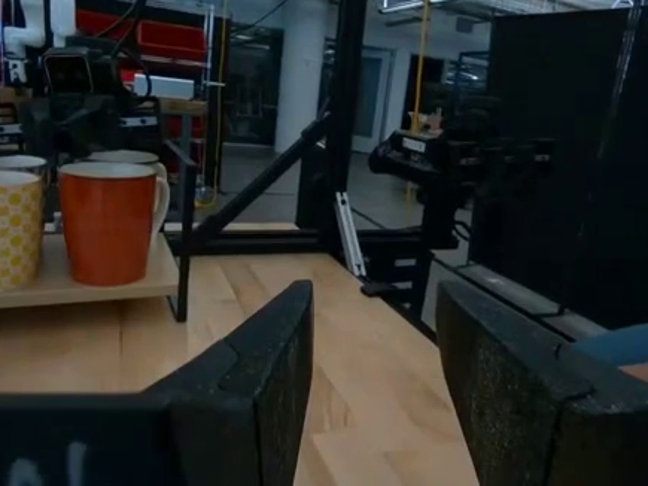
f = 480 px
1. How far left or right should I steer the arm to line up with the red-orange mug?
left by 234 millimetres
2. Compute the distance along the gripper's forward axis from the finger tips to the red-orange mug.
356 millimetres
